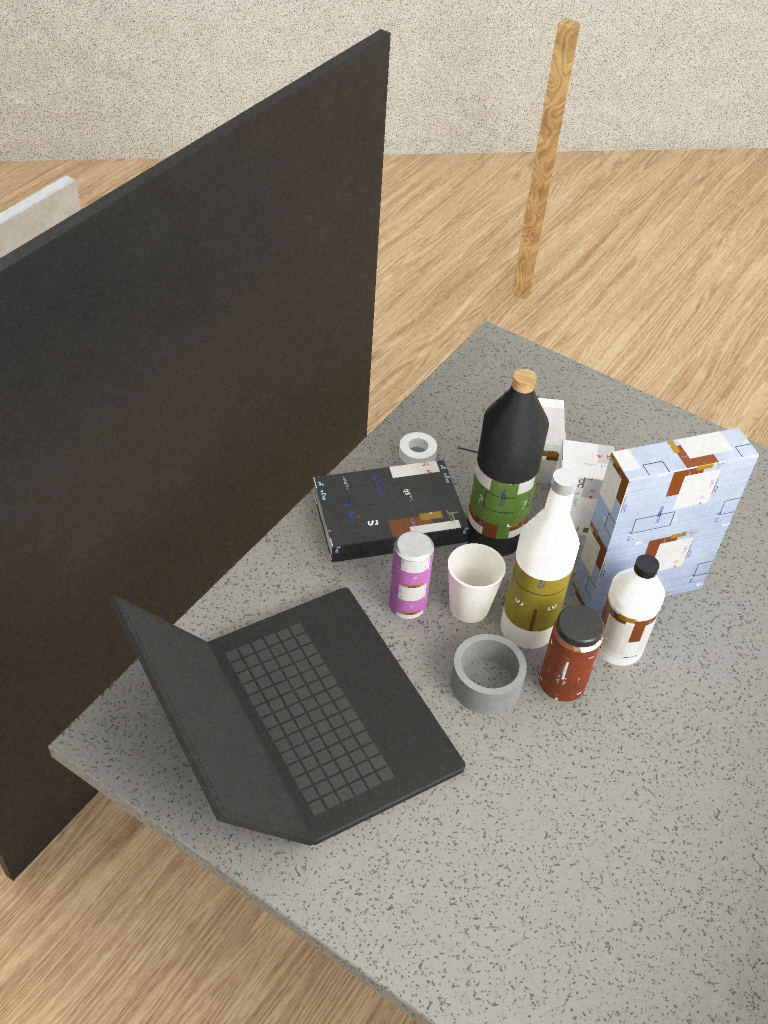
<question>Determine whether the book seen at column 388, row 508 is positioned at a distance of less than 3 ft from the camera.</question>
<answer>nope</answer>
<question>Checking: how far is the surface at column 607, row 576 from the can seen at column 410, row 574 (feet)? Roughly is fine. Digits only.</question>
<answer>1</answer>
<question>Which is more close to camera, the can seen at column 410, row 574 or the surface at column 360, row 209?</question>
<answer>can seen at column 410, row 574</answer>
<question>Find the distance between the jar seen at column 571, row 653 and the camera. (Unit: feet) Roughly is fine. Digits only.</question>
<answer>4</answer>
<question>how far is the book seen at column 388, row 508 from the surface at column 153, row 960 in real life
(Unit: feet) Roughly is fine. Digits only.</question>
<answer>3</answer>
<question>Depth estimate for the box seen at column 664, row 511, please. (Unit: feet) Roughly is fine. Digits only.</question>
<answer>5</answer>
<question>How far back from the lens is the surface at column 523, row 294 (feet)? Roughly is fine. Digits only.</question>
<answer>11</answer>
